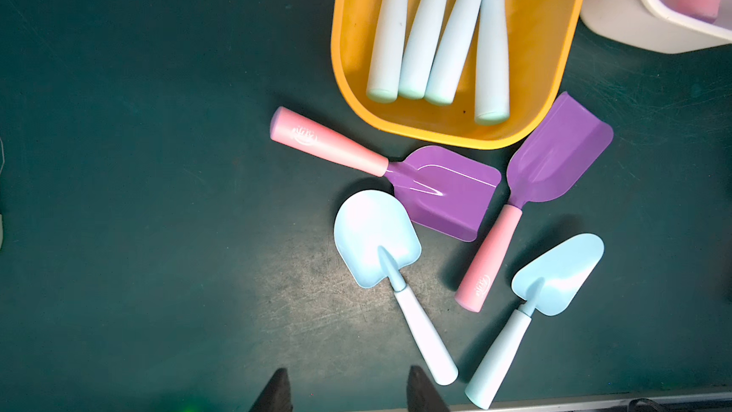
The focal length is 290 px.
In the wrist camera image, does the gripper need to move up or down to point straight at the purple shovel at (x=571, y=138)? up
how far the light blue shovel at (x=374, y=234) from gripper fingers
(in millimetres) Roughly is fine. Number only. 179
Tell me which way, left or right, the TCP should go for the purple shovel at (x=571, y=138). right
How far ahead, along the approach direction, is the purple shovel at (x=571, y=138) from the gripper fingers (millimetres)? Roughly is fine. Number only. 203
